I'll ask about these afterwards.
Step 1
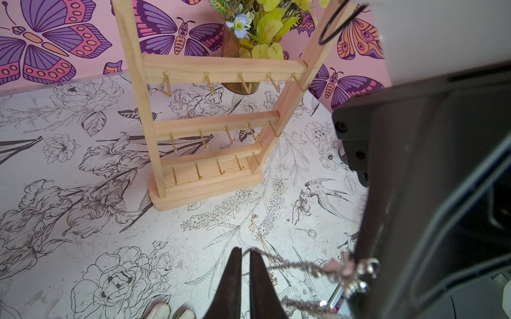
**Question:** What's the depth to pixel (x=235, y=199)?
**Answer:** About 0.408 meters from the camera.

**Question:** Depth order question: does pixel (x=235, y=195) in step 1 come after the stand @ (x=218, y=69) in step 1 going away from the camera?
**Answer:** Yes

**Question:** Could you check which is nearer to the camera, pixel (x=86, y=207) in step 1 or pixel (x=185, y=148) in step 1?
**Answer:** Going with pixel (x=86, y=207) in step 1.

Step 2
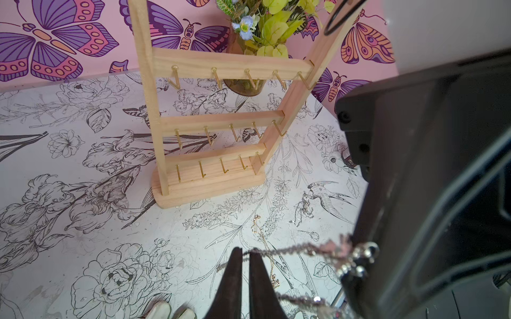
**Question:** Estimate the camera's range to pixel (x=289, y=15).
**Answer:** Around 0.458 meters.

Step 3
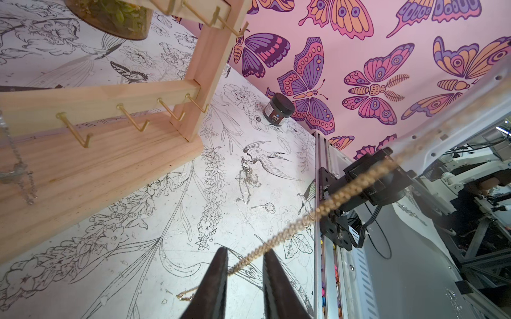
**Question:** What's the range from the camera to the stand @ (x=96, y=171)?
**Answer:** The camera is 0.185 meters from the stand @ (x=96, y=171).

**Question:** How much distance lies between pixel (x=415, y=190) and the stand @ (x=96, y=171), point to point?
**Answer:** Around 1.324 meters.

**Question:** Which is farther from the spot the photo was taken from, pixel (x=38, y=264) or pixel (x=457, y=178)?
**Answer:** Pixel (x=457, y=178).

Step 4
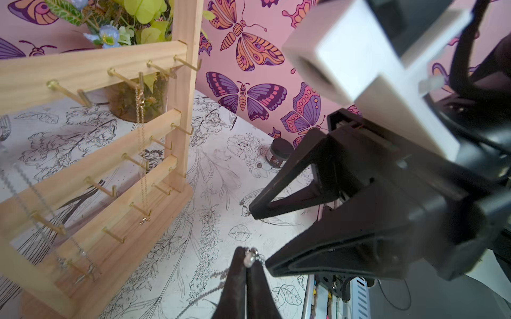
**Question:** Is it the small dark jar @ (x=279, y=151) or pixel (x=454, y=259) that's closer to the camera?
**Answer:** That would be pixel (x=454, y=259).

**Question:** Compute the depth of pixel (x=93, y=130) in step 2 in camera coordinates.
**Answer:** Looks like 0.389 meters.

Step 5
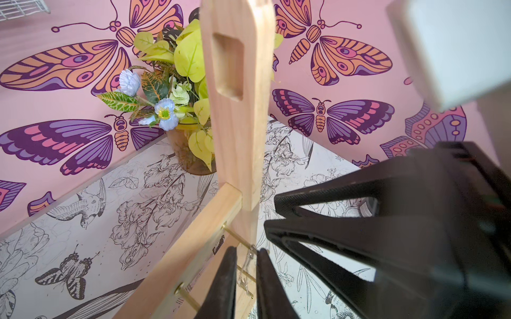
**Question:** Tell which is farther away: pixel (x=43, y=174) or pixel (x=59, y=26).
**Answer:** Pixel (x=43, y=174) is further away.

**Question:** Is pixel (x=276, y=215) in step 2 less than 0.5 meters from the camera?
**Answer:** Yes

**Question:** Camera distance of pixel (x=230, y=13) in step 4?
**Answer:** It's 0.574 meters away.

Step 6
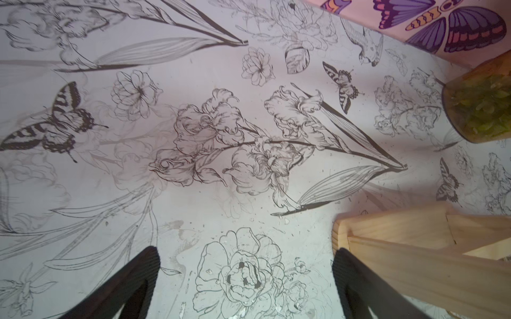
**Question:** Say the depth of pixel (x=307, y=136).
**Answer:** The camera is 0.277 meters from pixel (x=307, y=136).

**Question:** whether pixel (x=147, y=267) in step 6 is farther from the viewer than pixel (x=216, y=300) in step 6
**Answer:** No

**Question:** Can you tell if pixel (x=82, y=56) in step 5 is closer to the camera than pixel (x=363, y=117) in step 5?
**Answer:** Yes

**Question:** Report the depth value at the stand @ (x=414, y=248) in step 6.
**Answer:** Depth: 0.179 meters.

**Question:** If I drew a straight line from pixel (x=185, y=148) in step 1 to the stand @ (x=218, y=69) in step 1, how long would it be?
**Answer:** 0.278 meters or so.

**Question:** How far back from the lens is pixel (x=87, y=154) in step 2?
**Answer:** Maybe 0.360 meters.

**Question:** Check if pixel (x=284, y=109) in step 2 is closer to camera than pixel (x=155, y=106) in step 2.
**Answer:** No

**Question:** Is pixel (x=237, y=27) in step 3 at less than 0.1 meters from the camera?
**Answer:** No

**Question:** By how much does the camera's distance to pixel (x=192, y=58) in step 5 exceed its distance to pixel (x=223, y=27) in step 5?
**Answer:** Pixel (x=192, y=58) in step 5 is farther by 0.228 meters.

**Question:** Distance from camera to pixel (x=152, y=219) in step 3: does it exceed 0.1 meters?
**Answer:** Yes

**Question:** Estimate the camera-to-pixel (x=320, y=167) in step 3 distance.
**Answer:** Pixel (x=320, y=167) in step 3 sits about 0.505 meters away.

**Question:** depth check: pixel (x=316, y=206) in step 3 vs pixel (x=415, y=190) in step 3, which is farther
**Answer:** Pixel (x=415, y=190) in step 3, I'd say.

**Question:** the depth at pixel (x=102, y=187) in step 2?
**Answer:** Around 0.339 meters.

